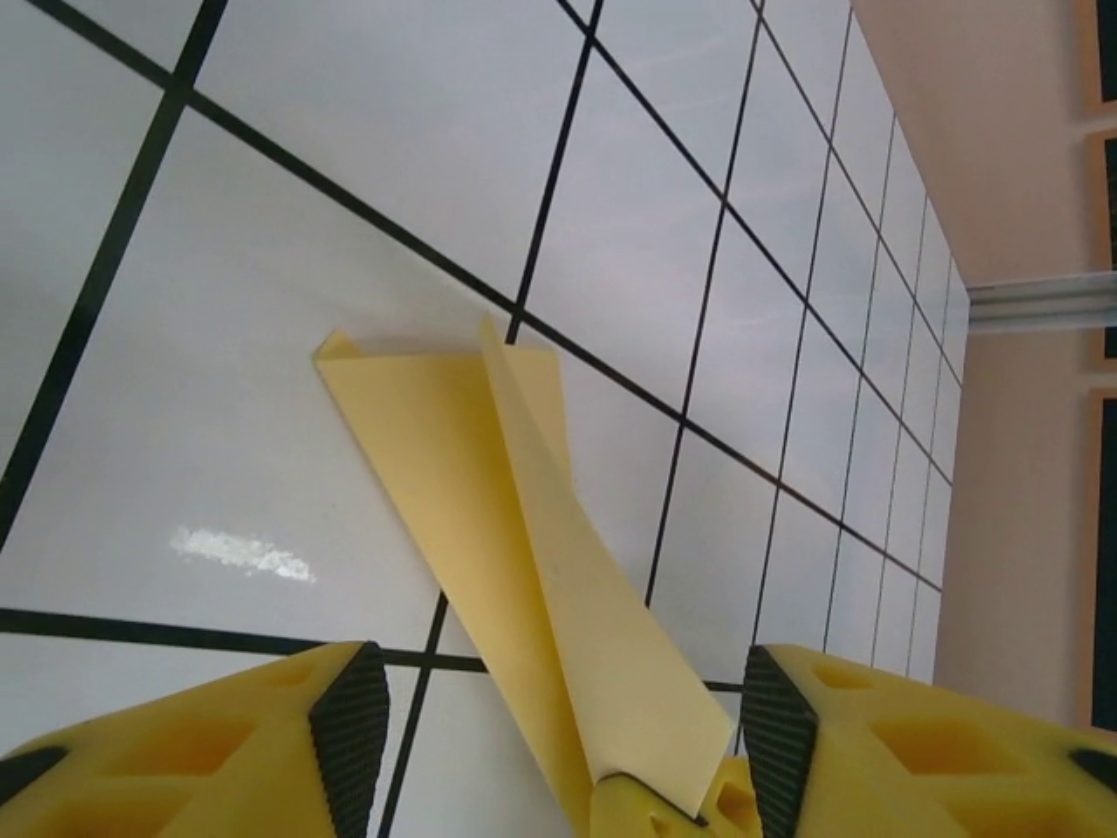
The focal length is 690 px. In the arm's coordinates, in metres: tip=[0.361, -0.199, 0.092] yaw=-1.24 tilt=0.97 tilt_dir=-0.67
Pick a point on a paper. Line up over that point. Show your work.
Paper: pixel (459, 435)
Spot straight below the gripper: (261, 583)
Error right in the picture ≈ 0.051 m
Error up in the picture ≈ 0.031 m
Picture right, in the arm's axes = (cos(yaw), sin(yaw)) = (cos(-1.24), sin(-1.24)) = (0.325, -0.946)
Picture up, in the arm's axes = (-sin(yaw), cos(yaw)) = (0.946, 0.325)
Move = error right × picture right + error up × picture up = 0.051 × (0.325, -0.946) + 0.031 × (0.946, 0.325) = (0.046, -0.038) m
Goal = tip + move = (0.361, -0.199) + (0.046, -0.038) = (0.407, -0.237) m
Length of the move = √(0.046² + (-0.038)²) = 0.060 m
Already lined up (within 0.02 m)? 0.060 ≥ 0.02, so no
